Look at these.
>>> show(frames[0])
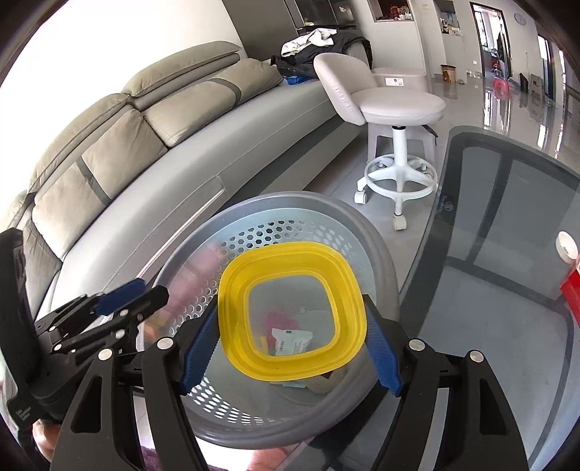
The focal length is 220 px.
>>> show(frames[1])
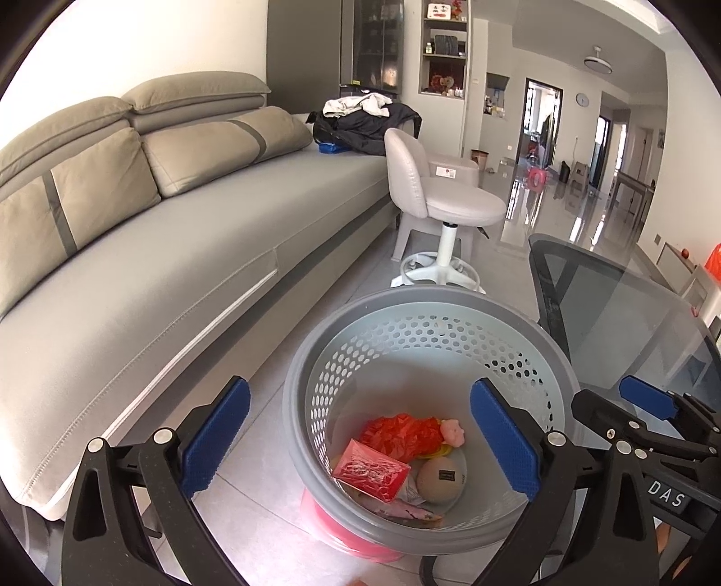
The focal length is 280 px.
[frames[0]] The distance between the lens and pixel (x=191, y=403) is 15 cm.
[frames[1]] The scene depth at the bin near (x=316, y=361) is 24 cm.
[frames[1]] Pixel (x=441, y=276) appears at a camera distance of 91 cm.
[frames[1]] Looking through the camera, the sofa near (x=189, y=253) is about 34 cm away.
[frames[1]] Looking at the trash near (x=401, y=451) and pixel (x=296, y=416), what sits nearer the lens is pixel (x=296, y=416).
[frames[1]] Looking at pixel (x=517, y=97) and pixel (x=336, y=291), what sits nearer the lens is pixel (x=336, y=291).
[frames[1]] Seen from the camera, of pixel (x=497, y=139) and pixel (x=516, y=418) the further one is pixel (x=497, y=139).
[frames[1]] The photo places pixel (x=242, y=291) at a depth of 41 cm.
